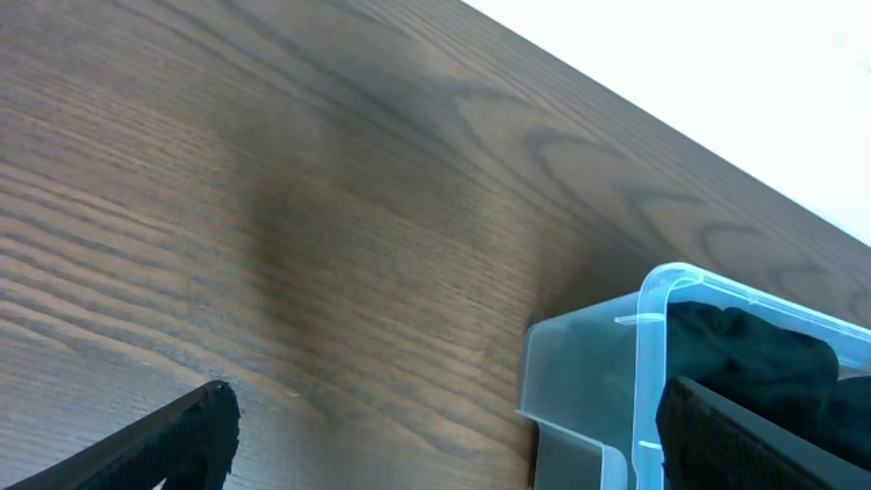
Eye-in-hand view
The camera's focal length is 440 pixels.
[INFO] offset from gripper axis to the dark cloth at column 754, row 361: 18 centimetres right / 10 centimetres down
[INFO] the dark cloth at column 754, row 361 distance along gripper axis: 12 centimetres
